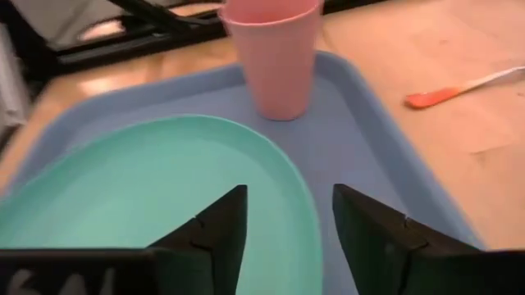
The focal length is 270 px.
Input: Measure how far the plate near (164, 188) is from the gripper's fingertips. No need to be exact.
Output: I'd put it at 6 inches.
